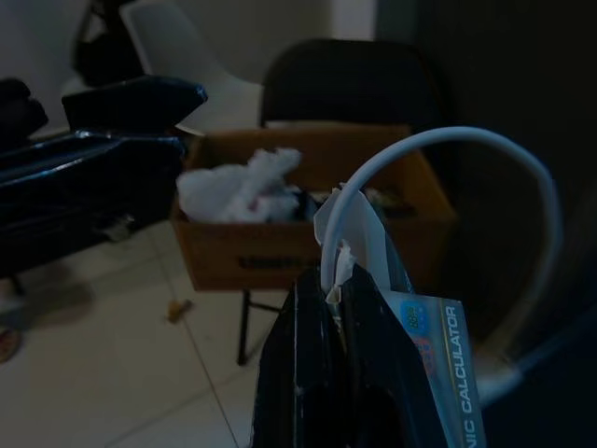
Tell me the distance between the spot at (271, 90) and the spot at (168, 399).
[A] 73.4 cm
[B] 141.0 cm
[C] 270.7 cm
A

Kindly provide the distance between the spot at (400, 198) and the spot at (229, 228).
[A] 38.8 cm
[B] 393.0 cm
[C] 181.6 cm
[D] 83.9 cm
A

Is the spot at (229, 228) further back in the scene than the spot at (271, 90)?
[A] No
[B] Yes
A

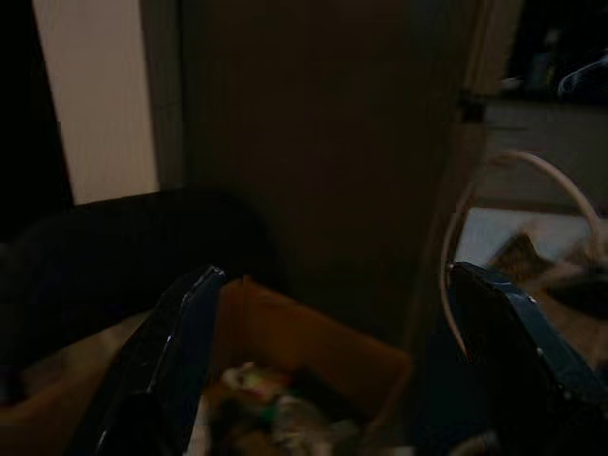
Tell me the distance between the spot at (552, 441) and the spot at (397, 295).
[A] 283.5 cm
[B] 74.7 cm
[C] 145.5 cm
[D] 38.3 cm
B

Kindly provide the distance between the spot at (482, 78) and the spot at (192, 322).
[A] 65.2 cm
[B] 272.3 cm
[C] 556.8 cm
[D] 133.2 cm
A

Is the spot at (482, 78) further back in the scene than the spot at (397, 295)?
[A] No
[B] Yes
A

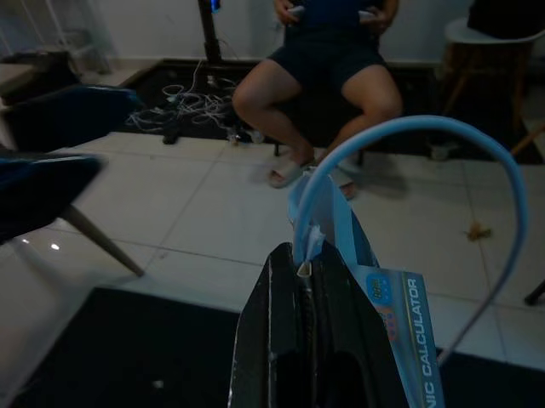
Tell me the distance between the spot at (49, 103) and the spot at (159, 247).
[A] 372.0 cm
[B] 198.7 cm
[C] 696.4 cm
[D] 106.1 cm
D

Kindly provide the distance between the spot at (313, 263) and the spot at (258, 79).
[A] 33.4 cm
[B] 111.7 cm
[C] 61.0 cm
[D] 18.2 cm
B

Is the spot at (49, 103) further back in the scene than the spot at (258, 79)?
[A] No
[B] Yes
A

